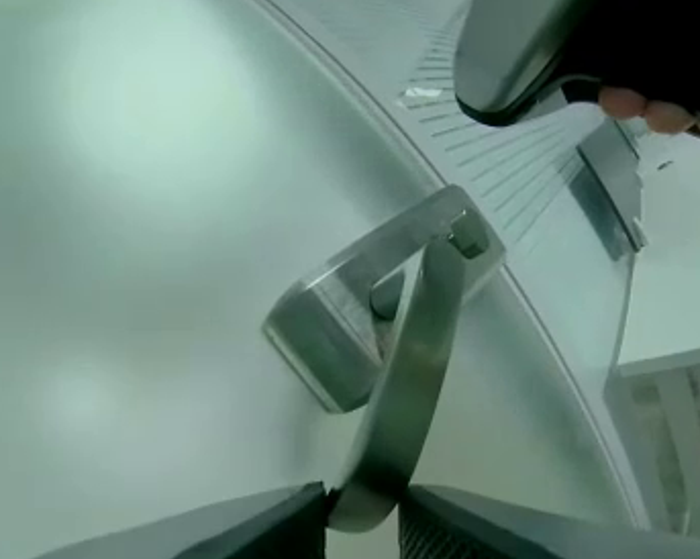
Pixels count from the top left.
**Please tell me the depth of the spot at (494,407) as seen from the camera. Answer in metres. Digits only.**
0.231

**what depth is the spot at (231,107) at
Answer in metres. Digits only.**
0.238

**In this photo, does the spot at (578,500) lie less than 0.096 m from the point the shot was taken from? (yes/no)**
No

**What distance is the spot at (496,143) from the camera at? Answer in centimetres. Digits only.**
40.4

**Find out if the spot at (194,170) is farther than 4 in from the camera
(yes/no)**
Yes

